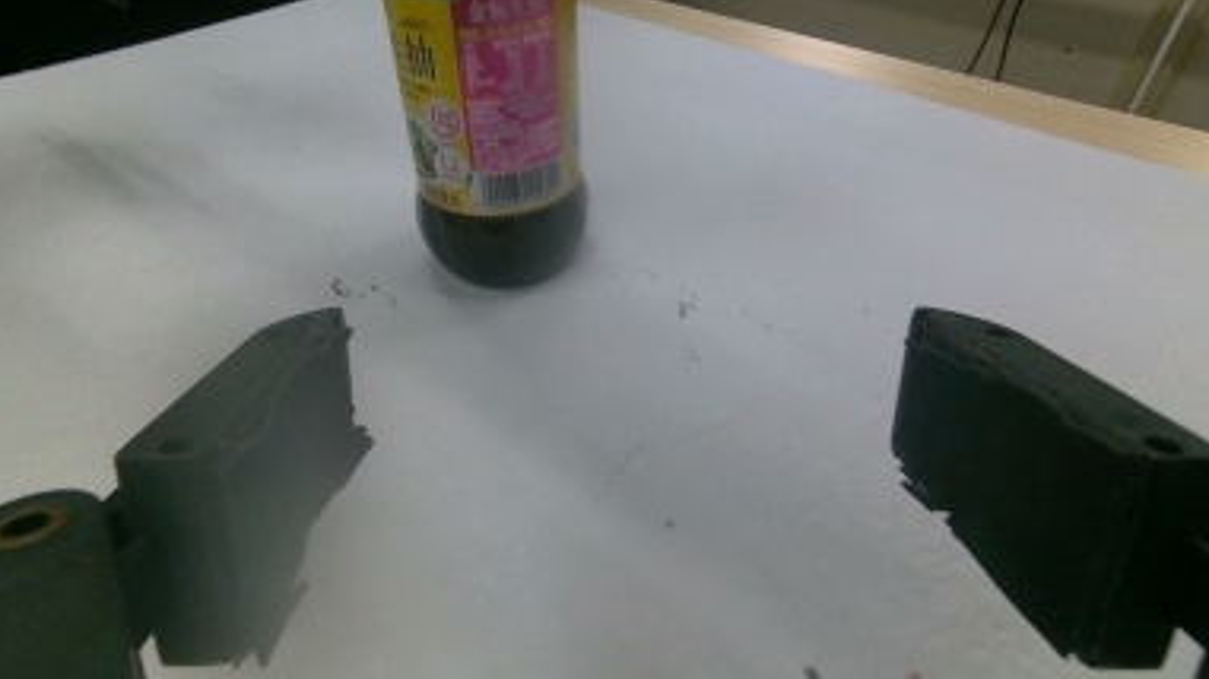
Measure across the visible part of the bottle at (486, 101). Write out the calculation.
Physical size ≈ 5.6 cm
Endpoints: (404, 104), (575, 98)
Size in the image = sqrt((575 - 404)^2 + (104 - 98)^2) = 171 px
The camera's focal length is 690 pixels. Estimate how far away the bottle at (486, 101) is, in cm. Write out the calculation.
Depth = focal length * physical size / size in the image = 690 * 5.6 / 171 = 22.6 cm
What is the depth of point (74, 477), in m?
0.204
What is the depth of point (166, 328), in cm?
25.8
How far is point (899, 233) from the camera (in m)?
0.291
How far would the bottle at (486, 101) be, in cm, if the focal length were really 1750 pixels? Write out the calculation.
Depth = focal length * physical size / size in the image = 1750 * 5.6 / 171 = 57.3 cm
